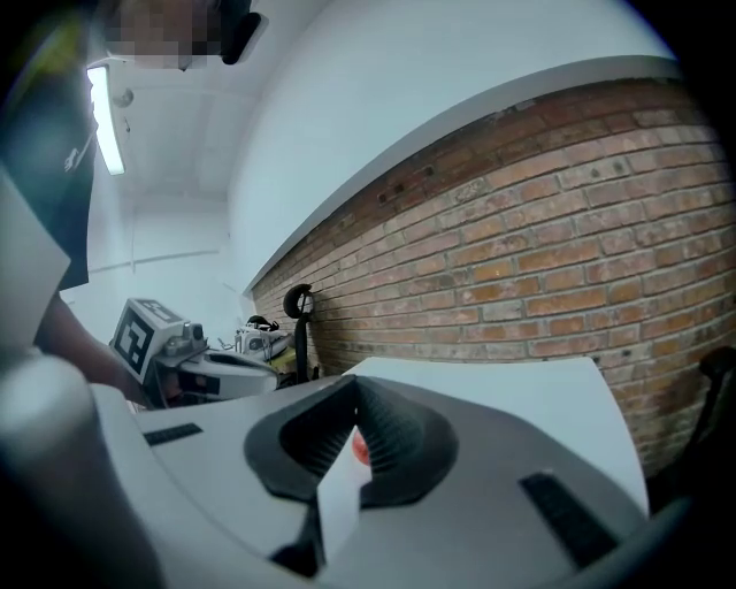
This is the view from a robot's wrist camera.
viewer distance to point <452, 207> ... 44.6 cm
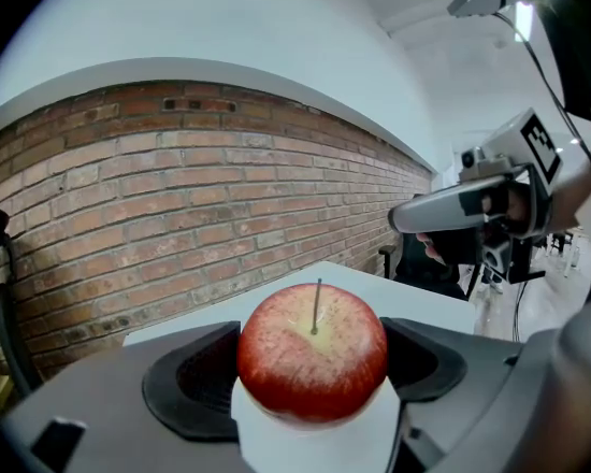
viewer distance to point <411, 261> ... 106.6 cm
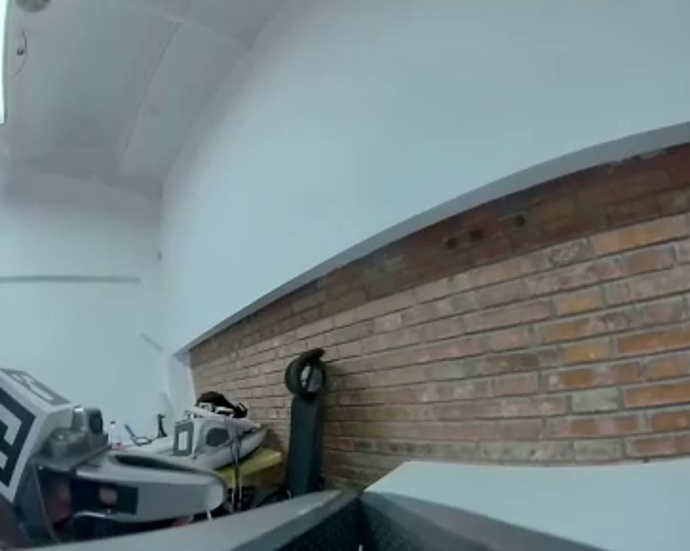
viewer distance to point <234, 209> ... 142.0 cm
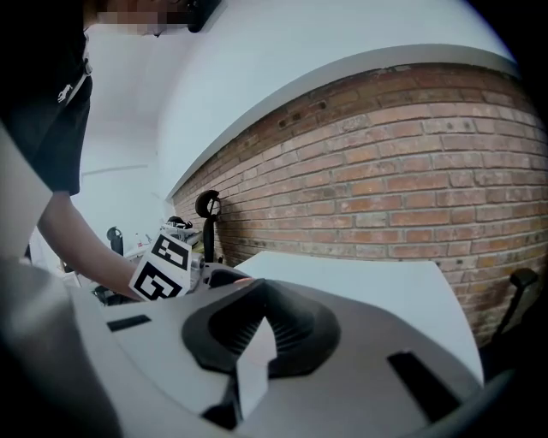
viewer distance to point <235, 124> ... 51.9 cm
